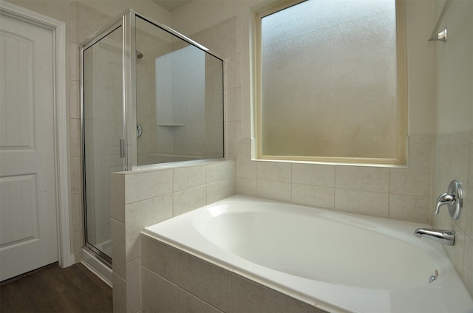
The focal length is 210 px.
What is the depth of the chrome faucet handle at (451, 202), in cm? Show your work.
Endpoints: (459, 181), (450, 216)
True size ≈ 12.9 cm
Apparent size = √((459 − 450)² + (216 − 181)²) = 36 px
Distance from the camera = focal length × true size / apparent size = 210 × 12.9 / 36 = 75.2 cm
